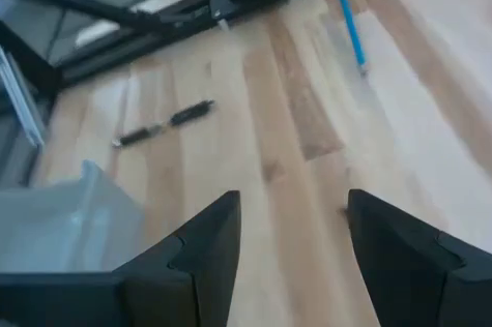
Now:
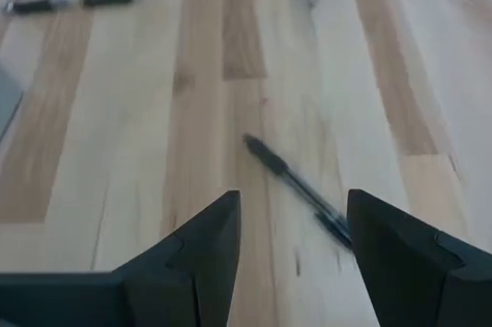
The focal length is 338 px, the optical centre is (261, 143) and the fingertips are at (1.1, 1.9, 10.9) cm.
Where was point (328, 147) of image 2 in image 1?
[424, 197]
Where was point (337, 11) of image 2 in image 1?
[389, 72]
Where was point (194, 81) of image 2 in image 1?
[279, 167]
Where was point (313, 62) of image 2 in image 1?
[383, 123]
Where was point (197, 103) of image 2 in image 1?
[288, 186]
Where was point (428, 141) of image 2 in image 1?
out of view
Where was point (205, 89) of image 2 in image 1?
[292, 172]
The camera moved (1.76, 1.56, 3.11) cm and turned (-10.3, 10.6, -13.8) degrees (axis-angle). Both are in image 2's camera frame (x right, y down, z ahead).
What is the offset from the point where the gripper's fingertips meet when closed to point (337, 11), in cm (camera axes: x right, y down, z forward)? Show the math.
Same point in image 1: (389, 72)
Lens distortion: small
Corrected for the turn = (389, 72) rotated by (10.3, -10.6, 13.8) degrees = (346, 38)
Shift in y = 38 - 11 = 27 px
Pixels from centre = 38 - 143 = -105 px
Depth = (focal length × move down - pixels from centre × move ahead) / shift = (338 × 1.56 - (-105) × 3.11) / 27 = (527.28 - (-326.55)) / 27 = 853.83 / 27 = 31.6 cm
Right of the camera = (x - centre x) × depth / focal length = (337 - 261) × 31.6 / 338 = 7.1 cm
Down from the camera = (y - centre y) × depth / focal length = (11 - 143) × 31.6 / 338 = -12.3 cm
Offset = (right, down, depth) - fingertips = (7.1, -12.3, 31.6) - (1.1, 1.9, 10.9) = (6.0, -14.2, 20.7) cm
Between the fingers? no
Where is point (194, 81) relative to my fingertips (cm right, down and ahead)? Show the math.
Same point in image 1: (279, 167)
Lens distortion: small
Corrected for the turn = (279, 167) rotated by (10.3, -10.6, 13.8) degrees = (218, 102)
Shift in x = 218 - 194 = 24 px
Pixels from centre = 218 - 261 = -43 px
Depth = (focal length × move right - pixels from centre × move ahead) / shift = (338 × 1.76 - (-43) × 3.11) / 24 = (594.88 - (-133.73)) / 24 = 728.61 / 24 = 30.4 cm
Right of the camera = (x - centre x) × depth / focal length = (194 - 261) × 30.4 / 338 = -6.0 cm
Down from the camera = (y - centre y) × depth / focal length = (81 - 143) × 30.4 / 338 = -5.6 cm
Offset = (right, down, depth) - fingertips = (-6.0, -5.6, 30.4) - (1.1, 1.9, 10.9) = (-7.1, -7.5, 19.5) cm
Between the fingers? no
